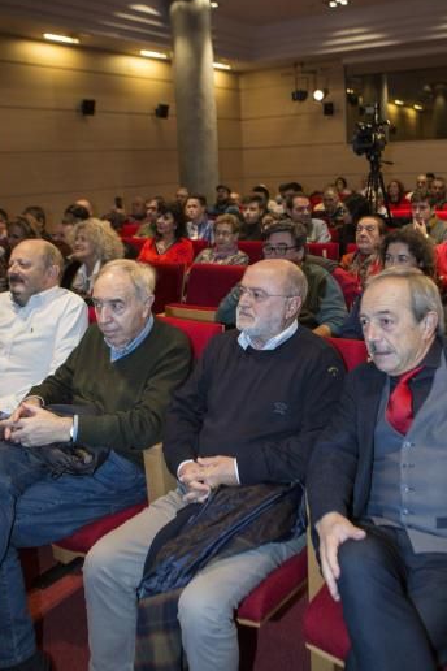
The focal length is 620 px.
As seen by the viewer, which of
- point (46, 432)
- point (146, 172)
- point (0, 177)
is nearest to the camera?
point (46, 432)

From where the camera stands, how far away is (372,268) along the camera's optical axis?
12.0 ft

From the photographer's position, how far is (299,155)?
13.0m

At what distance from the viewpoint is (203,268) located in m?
4.06

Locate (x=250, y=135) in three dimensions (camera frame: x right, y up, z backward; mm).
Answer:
(596, 4470, -13535)

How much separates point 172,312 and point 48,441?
4.78 feet

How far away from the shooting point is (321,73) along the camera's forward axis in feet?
40.2

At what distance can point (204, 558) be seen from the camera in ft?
5.56

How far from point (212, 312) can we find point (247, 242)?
1.97 m

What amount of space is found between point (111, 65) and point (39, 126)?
1.90 metres

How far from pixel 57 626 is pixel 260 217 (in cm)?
476

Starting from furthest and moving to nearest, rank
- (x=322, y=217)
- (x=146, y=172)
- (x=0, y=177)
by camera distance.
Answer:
1. (x=146, y=172)
2. (x=0, y=177)
3. (x=322, y=217)

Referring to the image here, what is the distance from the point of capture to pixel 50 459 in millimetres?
2049

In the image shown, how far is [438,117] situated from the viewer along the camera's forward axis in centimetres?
1162

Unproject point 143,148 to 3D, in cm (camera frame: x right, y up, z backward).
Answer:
(-146, 342, -1117)

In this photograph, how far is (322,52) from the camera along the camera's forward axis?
1115cm

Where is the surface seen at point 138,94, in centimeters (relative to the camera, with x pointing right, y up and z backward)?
(-154, 435, -1094)

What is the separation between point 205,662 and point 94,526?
2.05 feet

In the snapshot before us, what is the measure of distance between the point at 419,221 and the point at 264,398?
3785 millimetres

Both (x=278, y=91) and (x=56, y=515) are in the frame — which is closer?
(x=56, y=515)

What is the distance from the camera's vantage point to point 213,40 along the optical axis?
1069 cm

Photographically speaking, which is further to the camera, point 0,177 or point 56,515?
point 0,177
